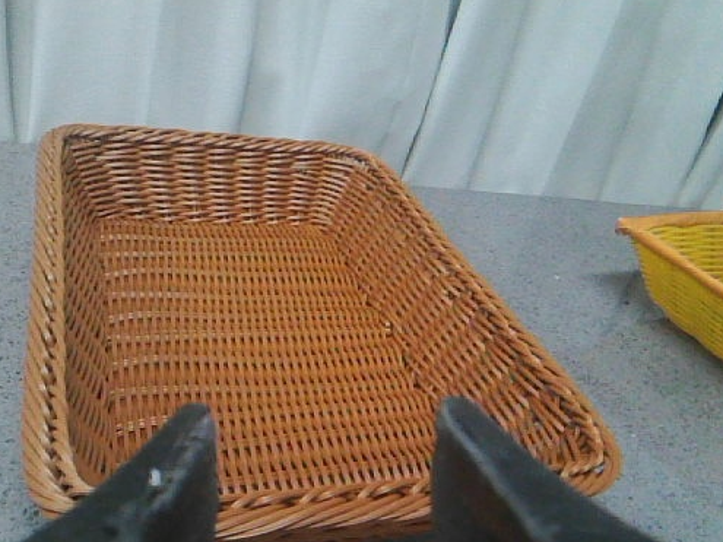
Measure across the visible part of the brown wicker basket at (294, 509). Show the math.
Actual size ≈ 24.4 cm
Edges: (28, 333), (558, 365)
Size in pixels = √((558 - 28)² + (365 - 333)²) = 531 px
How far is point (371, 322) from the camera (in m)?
0.450
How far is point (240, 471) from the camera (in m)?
0.325
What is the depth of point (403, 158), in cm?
67.5
